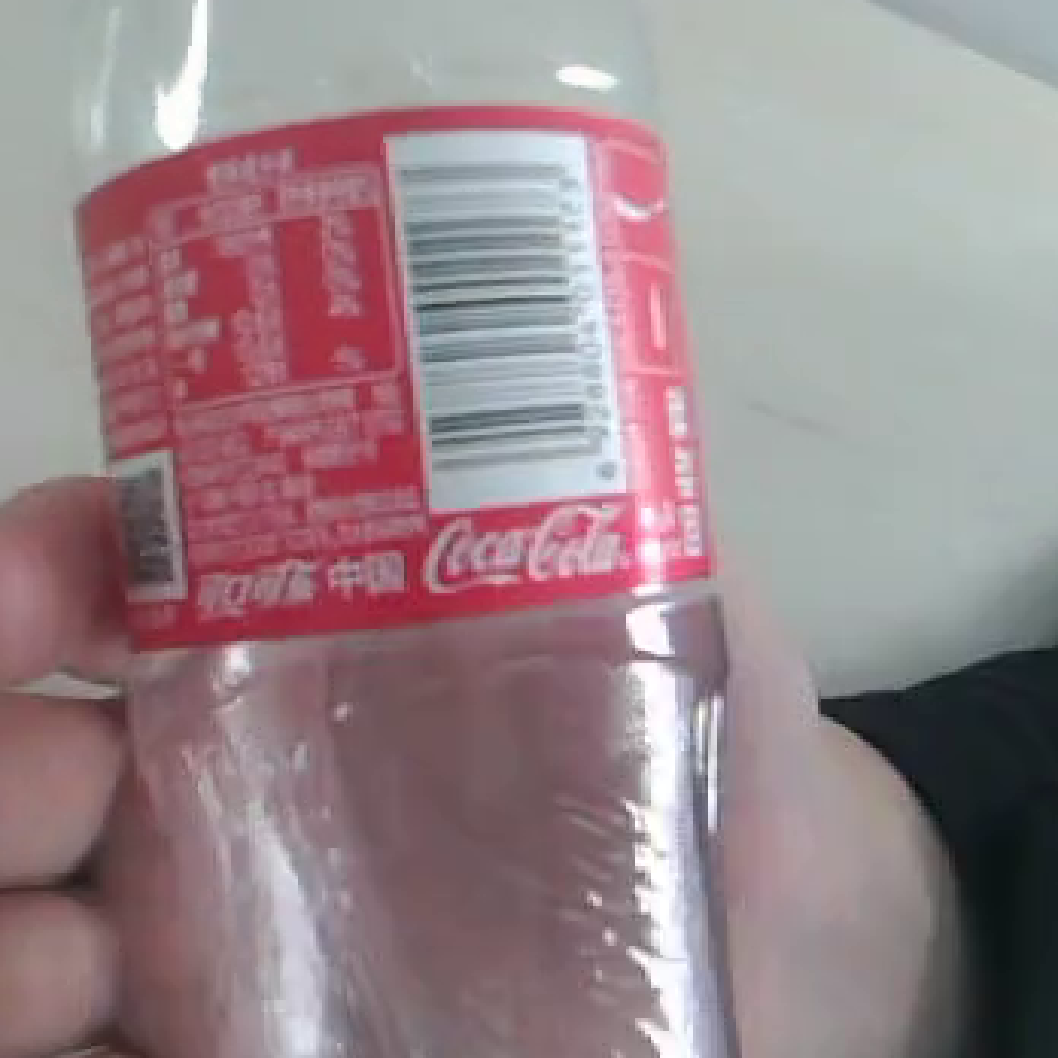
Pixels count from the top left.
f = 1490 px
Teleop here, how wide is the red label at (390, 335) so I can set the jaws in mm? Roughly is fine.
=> 52
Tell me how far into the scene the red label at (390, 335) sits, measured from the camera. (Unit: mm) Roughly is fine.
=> 121
